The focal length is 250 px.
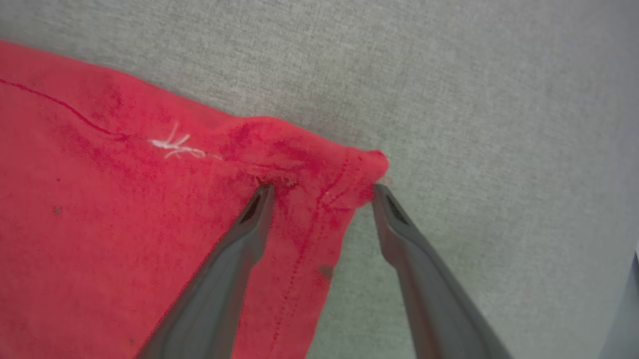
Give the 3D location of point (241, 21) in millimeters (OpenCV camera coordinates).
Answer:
(-32, -66, 102)

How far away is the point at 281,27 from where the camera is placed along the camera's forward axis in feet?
0.344

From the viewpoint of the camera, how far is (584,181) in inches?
5.78

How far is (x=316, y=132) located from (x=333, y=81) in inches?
0.97

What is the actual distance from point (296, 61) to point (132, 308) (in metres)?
0.128

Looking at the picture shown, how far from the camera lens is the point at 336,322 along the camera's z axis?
0.118m

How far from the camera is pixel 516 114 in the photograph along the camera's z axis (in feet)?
0.431

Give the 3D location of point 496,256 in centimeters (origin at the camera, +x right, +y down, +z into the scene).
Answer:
(10.0, 4.4, 13.4)

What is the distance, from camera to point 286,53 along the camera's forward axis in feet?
0.347

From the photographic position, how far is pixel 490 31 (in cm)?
12.7

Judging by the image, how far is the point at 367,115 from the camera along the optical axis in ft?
0.373

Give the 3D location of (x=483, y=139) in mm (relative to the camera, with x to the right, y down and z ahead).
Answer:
(87, -20, 127)

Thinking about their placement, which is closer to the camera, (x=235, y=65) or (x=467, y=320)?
(x=467, y=320)

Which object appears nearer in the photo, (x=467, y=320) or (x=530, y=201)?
(x=467, y=320)

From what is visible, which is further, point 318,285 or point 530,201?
point 530,201

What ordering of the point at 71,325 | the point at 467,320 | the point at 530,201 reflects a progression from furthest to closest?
the point at 530,201 → the point at 71,325 → the point at 467,320

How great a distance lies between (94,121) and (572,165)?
0.816 feet

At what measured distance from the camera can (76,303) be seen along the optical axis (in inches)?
3.74

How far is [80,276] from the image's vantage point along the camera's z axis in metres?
0.096

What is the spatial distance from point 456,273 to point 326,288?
0.071 metres

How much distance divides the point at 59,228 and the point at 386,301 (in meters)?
0.146

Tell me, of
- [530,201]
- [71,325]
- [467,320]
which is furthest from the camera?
[530,201]

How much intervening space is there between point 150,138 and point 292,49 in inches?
2.72
